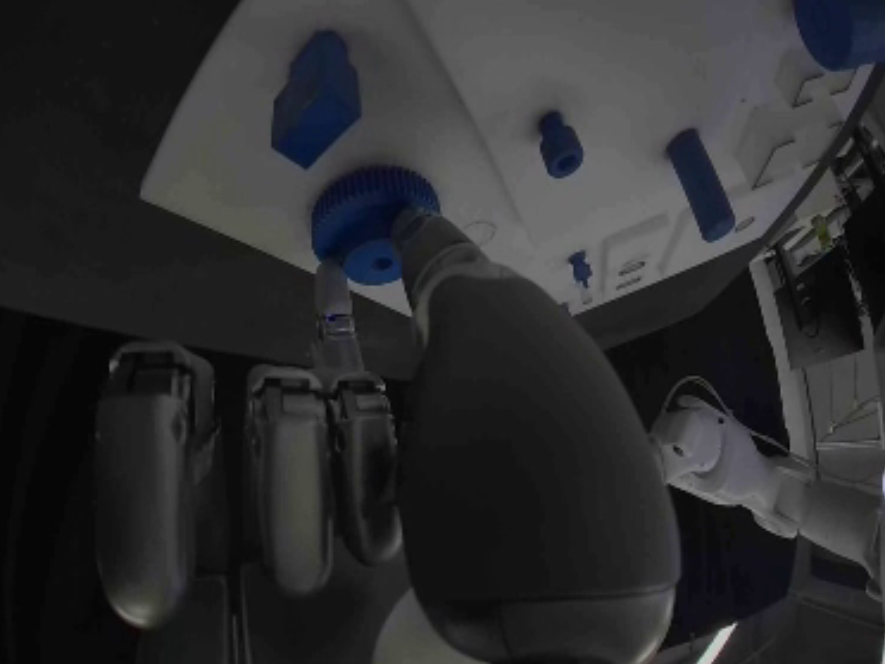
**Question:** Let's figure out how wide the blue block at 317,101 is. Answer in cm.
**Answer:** 2.6 cm

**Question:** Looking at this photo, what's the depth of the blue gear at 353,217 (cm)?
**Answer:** 12.8 cm

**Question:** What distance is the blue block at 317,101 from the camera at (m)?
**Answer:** 0.063 m

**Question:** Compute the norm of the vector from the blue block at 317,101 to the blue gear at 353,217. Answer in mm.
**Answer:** 65 mm

